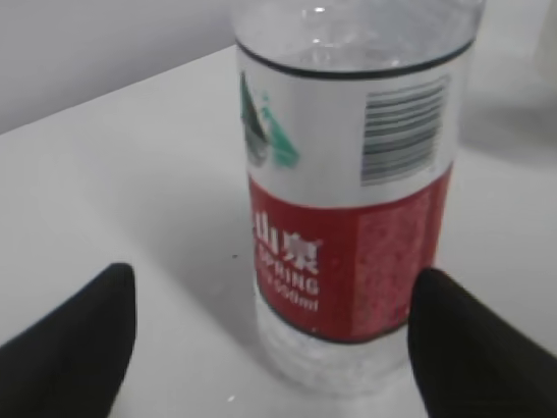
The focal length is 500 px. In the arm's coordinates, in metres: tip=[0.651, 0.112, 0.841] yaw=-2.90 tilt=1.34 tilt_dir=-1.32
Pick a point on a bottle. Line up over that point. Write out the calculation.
Bottle: at (347, 172)
Going straight down, the gripper lands at: (279, 416)
Offset right in the picture: about 0.014 m
Offset up in the picture: about 0.002 m
Picture right, in the arm's axes = (cos(yaw), sin(yaw)) = (cos(-2.90), sin(-2.90)) = (-0.971, -0.239)
Picture up, in the arm's axes = (-sin(yaw), cos(yaw)) = (0.239, -0.971)
Move = offset right * picture right + offset up * picture up = 0.014 * (-0.971, -0.239) + 0.002 * (0.239, -0.971) = (-0.013, -0.005) m
Goal = tip + move = (0.651, 0.112) + (-0.013, -0.005) = (0.638, 0.107) m
Distance to move = sqrt((-0.013)^2 + (-0.005)^2) = 0.014 m
Lined up already (within 0.02 m)? 0.014 < 0.02, so yes
